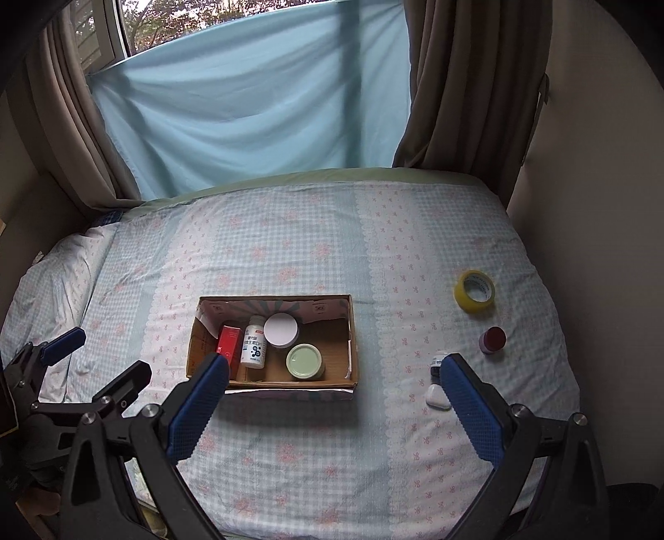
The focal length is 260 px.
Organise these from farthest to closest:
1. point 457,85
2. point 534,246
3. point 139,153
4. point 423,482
point 139,153 > point 534,246 > point 457,85 > point 423,482

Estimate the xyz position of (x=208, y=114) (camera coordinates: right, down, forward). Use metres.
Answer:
(-0.487, -0.666, 0.743)

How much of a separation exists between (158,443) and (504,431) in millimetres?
108

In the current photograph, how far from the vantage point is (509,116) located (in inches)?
22.60

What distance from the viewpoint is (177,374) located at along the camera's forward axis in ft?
1.583

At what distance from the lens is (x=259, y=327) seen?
0.496 m

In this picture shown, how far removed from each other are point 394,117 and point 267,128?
1.656 feet

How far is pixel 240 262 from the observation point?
2.074ft

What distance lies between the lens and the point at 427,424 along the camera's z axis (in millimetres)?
410

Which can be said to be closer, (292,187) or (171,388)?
(171,388)

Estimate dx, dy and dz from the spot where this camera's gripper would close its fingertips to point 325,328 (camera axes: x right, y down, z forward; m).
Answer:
(-0.017, 0.056, 0.397)

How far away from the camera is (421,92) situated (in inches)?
22.13

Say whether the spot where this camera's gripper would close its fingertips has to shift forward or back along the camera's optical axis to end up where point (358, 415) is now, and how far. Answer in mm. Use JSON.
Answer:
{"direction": "forward", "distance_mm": 305}

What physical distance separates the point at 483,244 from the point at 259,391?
657mm

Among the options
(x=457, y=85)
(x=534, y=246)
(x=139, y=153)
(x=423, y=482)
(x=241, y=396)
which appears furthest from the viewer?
(x=139, y=153)

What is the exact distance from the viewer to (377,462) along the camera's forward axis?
14.88 inches

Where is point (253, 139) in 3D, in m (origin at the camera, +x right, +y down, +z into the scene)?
(-0.322, -0.588, 0.875)

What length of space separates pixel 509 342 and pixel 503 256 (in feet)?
0.825

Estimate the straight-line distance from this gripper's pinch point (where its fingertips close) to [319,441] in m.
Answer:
0.381

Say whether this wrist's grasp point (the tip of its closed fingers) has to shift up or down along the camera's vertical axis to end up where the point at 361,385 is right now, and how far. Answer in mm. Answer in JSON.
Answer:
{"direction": "down", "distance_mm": 161}

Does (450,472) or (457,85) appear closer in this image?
(450,472)

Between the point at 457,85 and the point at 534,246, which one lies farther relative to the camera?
the point at 534,246

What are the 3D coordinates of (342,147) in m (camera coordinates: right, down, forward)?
(0.042, -0.565, 0.942)

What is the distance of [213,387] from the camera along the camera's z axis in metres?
0.093

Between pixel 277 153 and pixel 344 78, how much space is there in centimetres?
42.0

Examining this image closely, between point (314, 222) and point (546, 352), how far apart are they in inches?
27.65

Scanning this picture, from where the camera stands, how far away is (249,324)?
50.9cm
